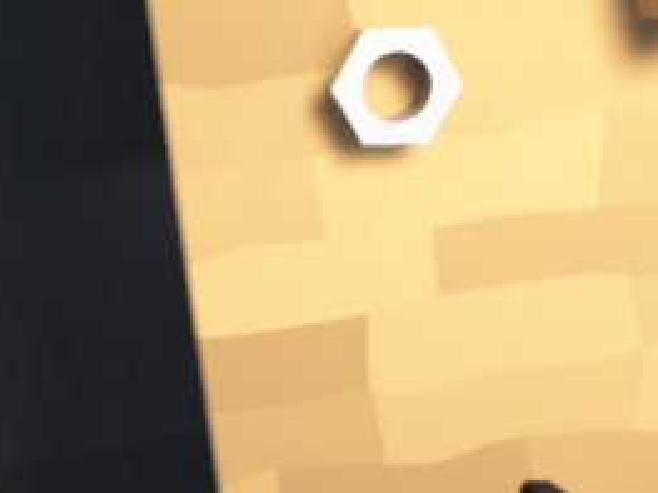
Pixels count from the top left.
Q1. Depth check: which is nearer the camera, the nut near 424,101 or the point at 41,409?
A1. nut near 424,101

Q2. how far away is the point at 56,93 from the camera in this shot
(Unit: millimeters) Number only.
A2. 1115

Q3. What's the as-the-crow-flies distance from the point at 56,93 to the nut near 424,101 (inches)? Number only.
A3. 32.6

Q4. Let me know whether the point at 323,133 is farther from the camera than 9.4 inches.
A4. yes

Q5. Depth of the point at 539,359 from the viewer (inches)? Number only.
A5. 16.2

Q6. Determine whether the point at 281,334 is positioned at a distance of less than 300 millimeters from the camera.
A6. no

